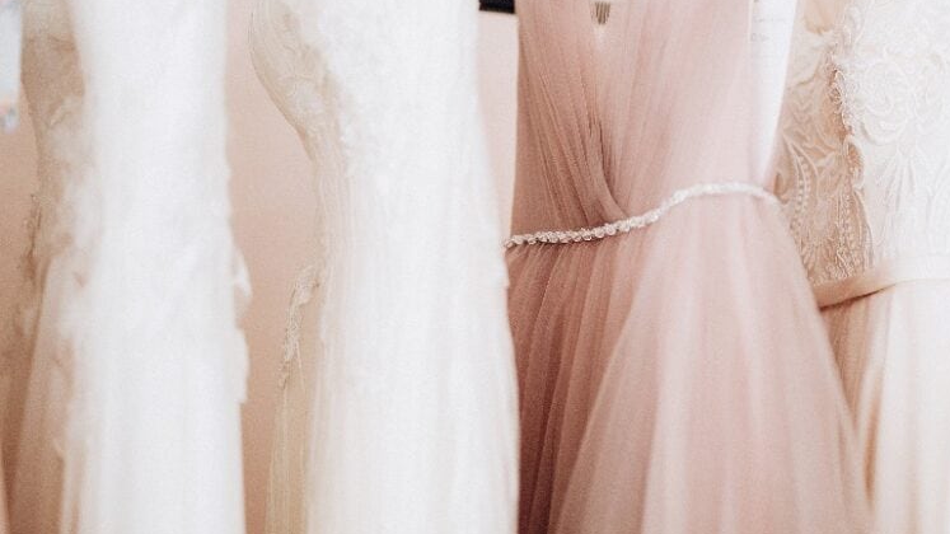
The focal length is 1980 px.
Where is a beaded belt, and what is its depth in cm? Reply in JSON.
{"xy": [646, 215], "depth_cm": 167.8}
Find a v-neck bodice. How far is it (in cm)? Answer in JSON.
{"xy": [649, 24], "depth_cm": 173.8}
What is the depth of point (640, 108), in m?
1.729
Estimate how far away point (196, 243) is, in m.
1.448
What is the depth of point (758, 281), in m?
1.608
